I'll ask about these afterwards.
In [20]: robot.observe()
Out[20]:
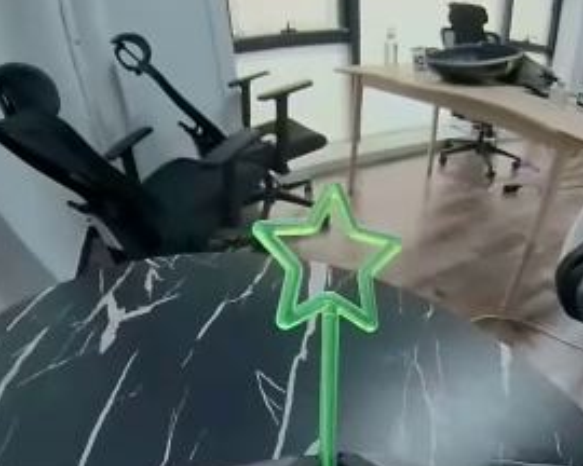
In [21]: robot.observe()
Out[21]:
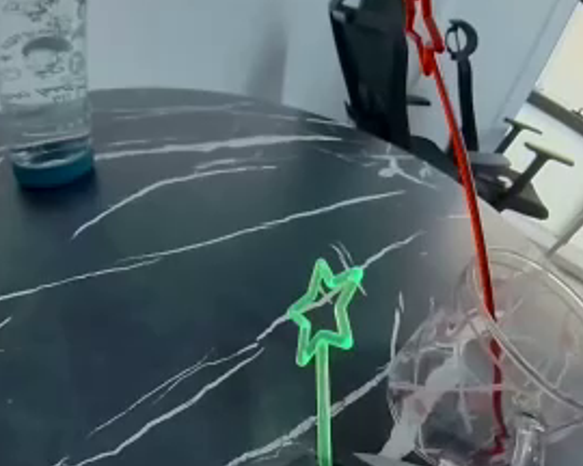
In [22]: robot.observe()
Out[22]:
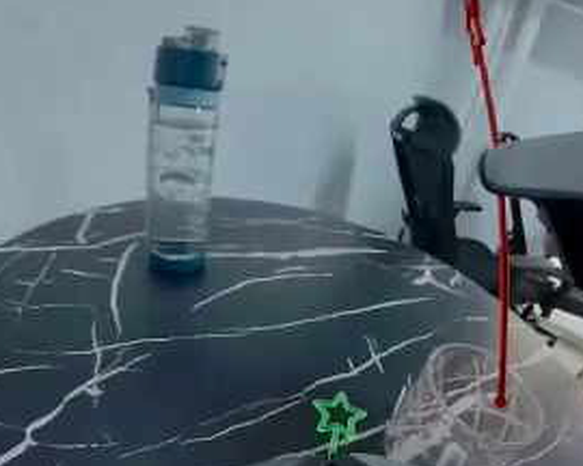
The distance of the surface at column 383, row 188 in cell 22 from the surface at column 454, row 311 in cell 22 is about 160cm.
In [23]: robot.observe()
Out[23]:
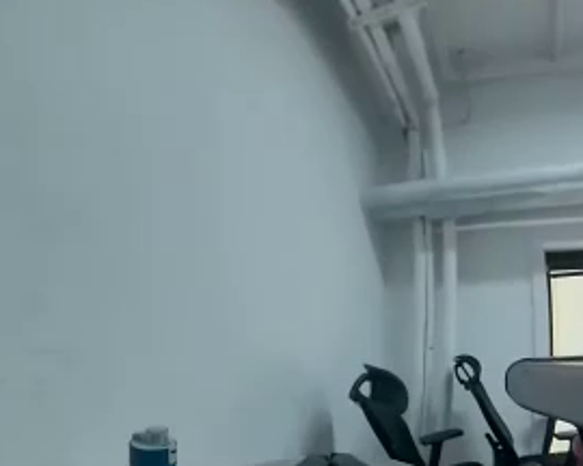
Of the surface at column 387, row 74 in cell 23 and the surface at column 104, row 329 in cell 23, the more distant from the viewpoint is the surface at column 387, row 74 in cell 23.
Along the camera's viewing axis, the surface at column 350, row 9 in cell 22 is 103cm out.
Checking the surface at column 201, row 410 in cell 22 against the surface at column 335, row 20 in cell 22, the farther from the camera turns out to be the surface at column 335, row 20 in cell 22.
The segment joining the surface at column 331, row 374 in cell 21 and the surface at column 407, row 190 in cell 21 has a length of 28cm.
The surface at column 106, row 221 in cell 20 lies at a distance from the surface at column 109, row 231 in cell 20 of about 4cm.
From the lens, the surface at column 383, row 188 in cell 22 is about 195cm away.
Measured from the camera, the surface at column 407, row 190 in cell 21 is 39cm away.
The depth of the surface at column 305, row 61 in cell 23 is 169cm.
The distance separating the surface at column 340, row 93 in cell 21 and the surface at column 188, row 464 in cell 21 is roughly 198cm.
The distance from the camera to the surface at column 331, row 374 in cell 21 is 16cm.
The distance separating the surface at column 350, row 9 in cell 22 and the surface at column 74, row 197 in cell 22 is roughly 102cm.
